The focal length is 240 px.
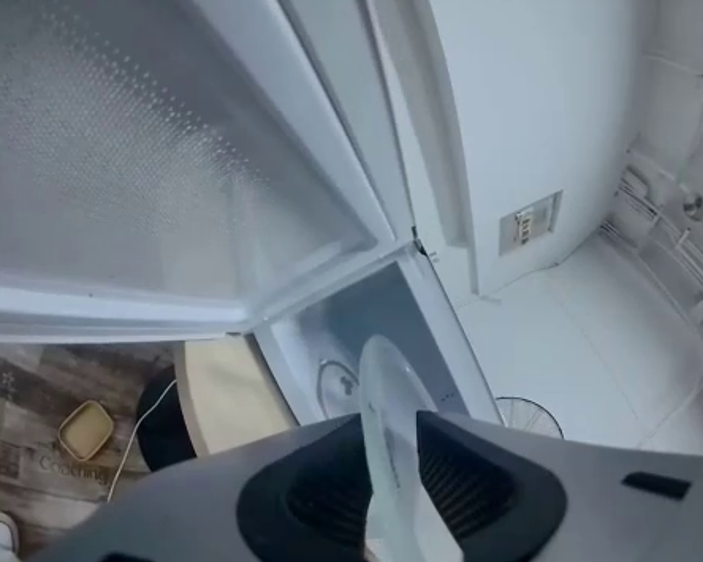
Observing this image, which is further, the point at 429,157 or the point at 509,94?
the point at 429,157

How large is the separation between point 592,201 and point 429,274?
227.4 centimetres

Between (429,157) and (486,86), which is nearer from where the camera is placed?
(486,86)

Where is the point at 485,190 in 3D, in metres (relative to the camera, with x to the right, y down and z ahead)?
(0.731, -0.519, 1.157)

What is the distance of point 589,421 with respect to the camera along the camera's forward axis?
1.05 m

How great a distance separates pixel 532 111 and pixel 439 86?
49.7 centimetres

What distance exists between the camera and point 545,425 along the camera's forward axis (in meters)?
1.07

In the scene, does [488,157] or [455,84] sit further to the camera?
[488,157]

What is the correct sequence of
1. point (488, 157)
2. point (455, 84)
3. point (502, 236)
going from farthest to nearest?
1. point (502, 236)
2. point (488, 157)
3. point (455, 84)

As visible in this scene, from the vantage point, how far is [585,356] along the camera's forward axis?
1292 millimetres

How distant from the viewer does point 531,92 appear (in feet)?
2.44

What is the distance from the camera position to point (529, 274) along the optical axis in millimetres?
1876

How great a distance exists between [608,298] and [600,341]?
1.423ft

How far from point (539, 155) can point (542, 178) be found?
0.19 meters

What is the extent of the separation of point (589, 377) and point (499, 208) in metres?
1.52

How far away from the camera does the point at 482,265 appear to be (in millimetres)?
1670

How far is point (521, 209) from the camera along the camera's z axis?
1.35 m

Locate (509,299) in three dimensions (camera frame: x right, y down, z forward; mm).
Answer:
(1418, 166, 1860)

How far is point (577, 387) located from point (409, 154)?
6.688ft

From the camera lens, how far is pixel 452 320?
23.9 centimetres

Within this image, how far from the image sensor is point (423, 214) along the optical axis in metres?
1.39

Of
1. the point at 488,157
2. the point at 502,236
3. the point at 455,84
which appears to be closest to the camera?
the point at 455,84

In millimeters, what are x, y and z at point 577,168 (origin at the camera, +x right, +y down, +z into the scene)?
(1459, -787, 1079)
